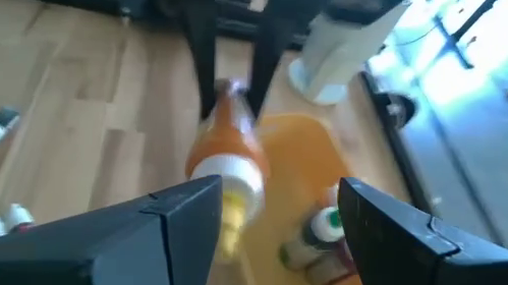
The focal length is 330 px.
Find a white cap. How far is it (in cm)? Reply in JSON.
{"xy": [325, 224], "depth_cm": 29.3}
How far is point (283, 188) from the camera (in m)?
0.400
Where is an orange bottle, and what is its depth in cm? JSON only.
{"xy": [228, 156], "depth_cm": 12.6}
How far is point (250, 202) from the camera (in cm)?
11.8
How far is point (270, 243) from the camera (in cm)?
36.1
